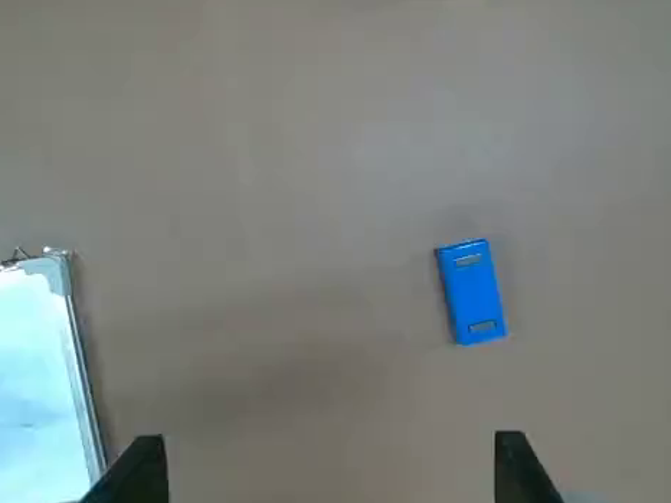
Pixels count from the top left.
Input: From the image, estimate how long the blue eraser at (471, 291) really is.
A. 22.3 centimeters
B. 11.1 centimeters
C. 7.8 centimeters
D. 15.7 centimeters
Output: B.
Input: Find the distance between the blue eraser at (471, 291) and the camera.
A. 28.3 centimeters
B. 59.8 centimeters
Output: B.
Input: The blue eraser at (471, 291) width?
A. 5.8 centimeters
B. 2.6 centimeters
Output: A.
